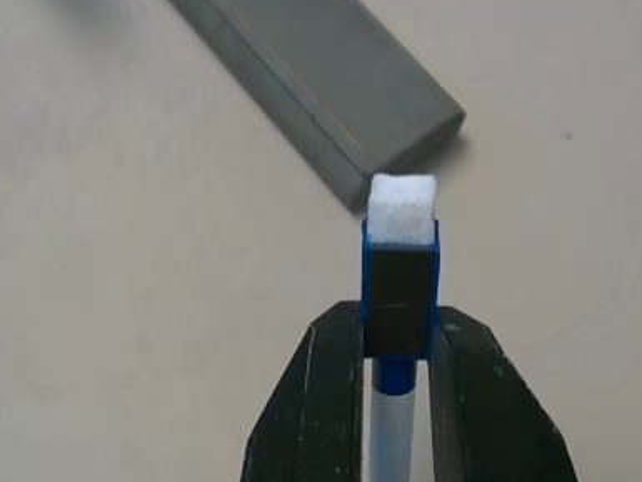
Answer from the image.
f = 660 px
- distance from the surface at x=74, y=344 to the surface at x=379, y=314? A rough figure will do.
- 16 centimetres
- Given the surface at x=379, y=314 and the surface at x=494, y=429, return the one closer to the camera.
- The surface at x=494, y=429
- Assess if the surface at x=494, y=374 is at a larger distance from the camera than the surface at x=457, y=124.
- No
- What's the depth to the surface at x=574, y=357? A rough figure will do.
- 25 centimetres
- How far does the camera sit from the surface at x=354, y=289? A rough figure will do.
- 25 centimetres
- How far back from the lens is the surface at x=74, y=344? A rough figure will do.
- 23 centimetres
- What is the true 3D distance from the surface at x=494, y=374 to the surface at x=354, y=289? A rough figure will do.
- 15 centimetres
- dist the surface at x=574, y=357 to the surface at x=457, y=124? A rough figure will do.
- 10 centimetres
